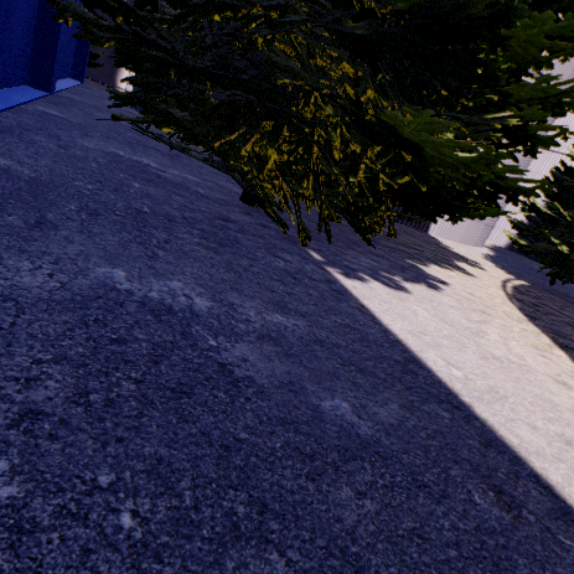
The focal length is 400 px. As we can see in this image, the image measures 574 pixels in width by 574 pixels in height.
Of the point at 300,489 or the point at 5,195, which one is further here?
the point at 5,195

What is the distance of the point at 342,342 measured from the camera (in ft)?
9.71

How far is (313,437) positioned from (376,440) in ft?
1.23

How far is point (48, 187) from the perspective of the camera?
361cm

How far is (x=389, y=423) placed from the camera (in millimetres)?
2227

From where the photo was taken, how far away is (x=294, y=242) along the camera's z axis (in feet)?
17.3

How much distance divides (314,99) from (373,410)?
3400 millimetres

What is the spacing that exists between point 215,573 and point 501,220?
27.2 metres

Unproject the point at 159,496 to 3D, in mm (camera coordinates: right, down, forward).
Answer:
(-421, 688, 1319)

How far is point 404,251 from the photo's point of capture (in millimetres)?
8191

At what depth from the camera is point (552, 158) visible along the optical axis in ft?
73.9

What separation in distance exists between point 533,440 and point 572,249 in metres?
10.2

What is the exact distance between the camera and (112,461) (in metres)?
1.37

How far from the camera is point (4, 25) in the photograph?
6777 millimetres

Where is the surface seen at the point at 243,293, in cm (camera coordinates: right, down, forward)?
(-34, 4, 310)

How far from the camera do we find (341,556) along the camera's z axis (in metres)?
1.38

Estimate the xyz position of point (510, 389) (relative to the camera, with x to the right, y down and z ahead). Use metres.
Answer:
(1.87, 0.85, 3.37)

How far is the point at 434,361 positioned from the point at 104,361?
2557 mm

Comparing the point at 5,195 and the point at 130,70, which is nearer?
the point at 5,195

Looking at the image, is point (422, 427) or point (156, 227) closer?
point (422, 427)

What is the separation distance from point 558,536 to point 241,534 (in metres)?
1.59

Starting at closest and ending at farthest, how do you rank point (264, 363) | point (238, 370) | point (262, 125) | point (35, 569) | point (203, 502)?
point (35, 569) → point (203, 502) → point (238, 370) → point (264, 363) → point (262, 125)

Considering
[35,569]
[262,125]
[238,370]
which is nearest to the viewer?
[35,569]
